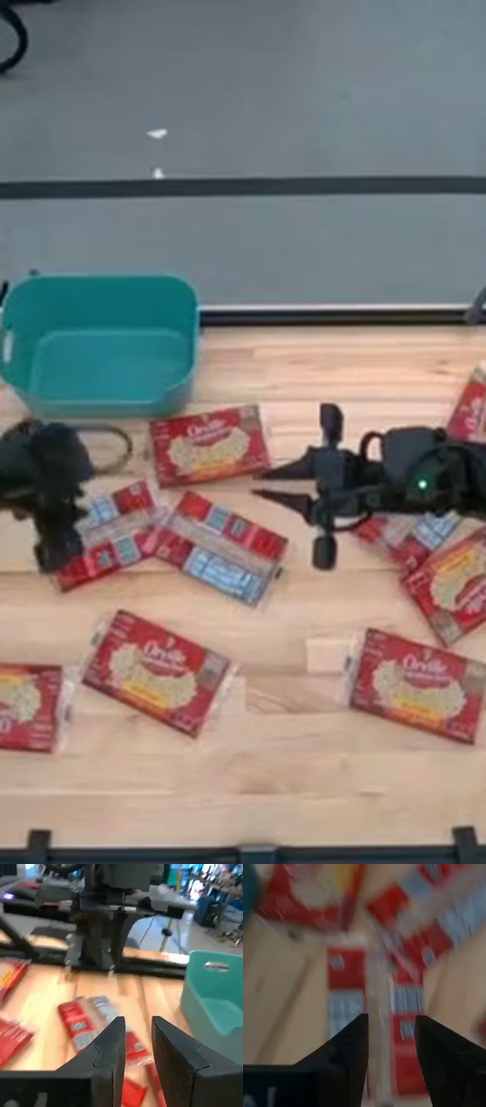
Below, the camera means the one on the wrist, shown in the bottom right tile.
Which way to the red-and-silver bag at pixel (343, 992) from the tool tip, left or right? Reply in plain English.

With the gripper as reference, the red-and-silver bag at pixel (343, 992) sits to the left.

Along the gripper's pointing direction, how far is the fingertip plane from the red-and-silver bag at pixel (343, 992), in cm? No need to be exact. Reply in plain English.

Ignoring sideways offset, the red-and-silver bag at pixel (343, 992) is ahead of the fingertips along the approach axis by 12 centimeters.

